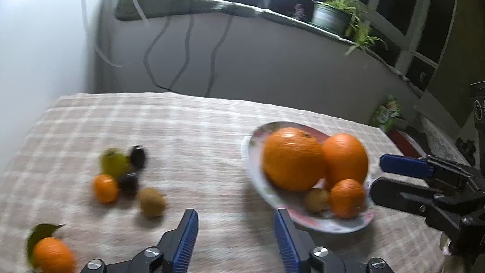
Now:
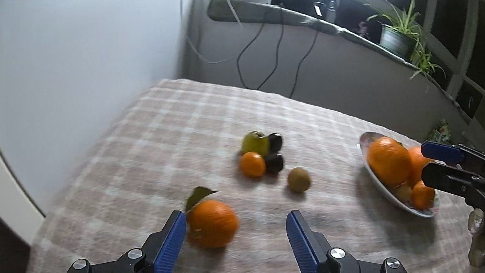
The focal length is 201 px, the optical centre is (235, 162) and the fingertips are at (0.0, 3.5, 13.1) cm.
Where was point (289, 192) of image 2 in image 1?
[143, 217]
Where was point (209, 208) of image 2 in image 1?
[45, 247]
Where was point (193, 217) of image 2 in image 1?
[34, 255]
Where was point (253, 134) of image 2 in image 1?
[106, 152]
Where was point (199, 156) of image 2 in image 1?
[63, 183]
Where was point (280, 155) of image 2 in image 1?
[134, 175]
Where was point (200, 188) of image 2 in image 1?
[42, 225]
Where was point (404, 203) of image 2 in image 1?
[316, 214]
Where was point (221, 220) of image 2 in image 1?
[55, 260]
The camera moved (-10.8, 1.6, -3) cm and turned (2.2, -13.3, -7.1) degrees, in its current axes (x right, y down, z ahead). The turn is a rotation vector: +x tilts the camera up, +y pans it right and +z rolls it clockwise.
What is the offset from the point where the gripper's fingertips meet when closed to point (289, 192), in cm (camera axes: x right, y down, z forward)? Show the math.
Same point in image 1: (143, 217)
Lens distortion: too large to triangulate
Depth by eye ≈ 20.6 cm
Right of the camera ≈ 5.7 cm
Down from the camera ≈ 3.2 cm
From the fingertips = (right, down, depth) - fingertips = (5.7, 3.2, 20.6) - (0.0, 3.5, 13.1) = (5.7, -0.3, 7.5) cm
Between the fingers? no
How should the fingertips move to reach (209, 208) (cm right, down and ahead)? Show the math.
Same point in image 1: (45, 247)
Lens distortion: too large to triangulate
Depth by eye ≈ 14.2 cm
Right of the camera = (x - centre x) × depth / focal length = (209 - 235) × 14.2 / 201 = -1.8 cm
Down from the camera = (y - centre y) × depth / focal length = (208 - 162) × 14.2 / 201 = 3.2 cm
From the fingertips = (right, down, depth) - fingertips = (-1.8, 3.2, 14.2) - (0.0, 3.5, 13.1) = (-1.8, -0.3, 1.1) cm
Between the fingers? maybe
